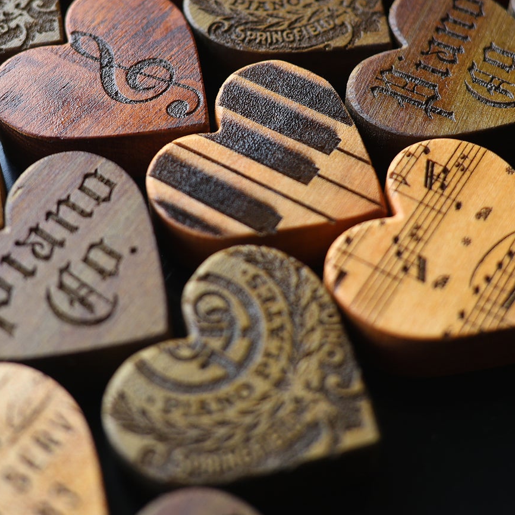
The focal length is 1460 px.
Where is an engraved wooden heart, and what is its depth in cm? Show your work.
Location: (241, 380)
Edges: (118, 452), (339, 320)
Apparent size = sqrt((339 - 118)^2 + (452 - 320)^2) = 257 px
Real size ≈ 3.4 cm
Depth = focal length * real size / apparent size = 1460 * 3.4 / 257 = 19.3 cm
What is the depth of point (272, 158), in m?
0.217
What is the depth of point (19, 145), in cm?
22.5
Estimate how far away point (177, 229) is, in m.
0.210
